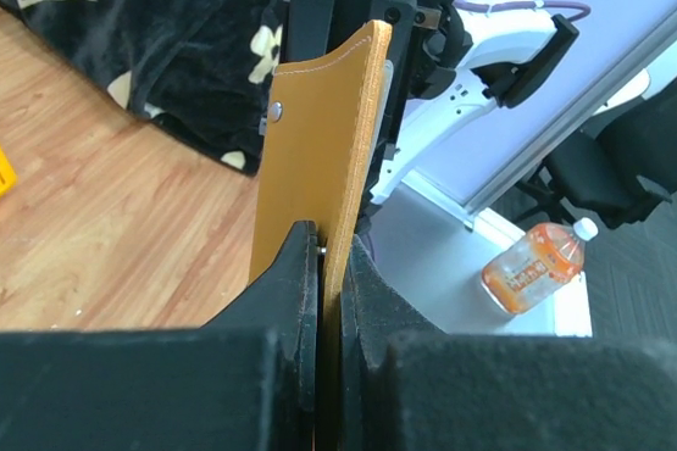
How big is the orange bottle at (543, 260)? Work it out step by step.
Physical span: about 20.0 cm
Endpoints: (494, 299), (592, 222)
Span in pixels = sqrt((592 - 494)^2 + (299 - 222)^2) = 125 px
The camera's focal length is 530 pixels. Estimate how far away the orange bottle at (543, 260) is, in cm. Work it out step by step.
Depth = focal length * physical span / span in pixels = 530 * 20.0 / 125 = 84.8 cm
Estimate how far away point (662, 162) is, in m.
2.271
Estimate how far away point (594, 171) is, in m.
2.399
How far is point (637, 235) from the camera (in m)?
3.277
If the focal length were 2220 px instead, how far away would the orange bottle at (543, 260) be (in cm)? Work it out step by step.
Depth = focal length * physical span / span in pixels = 2220 * 20.0 / 125 = 355.2 cm
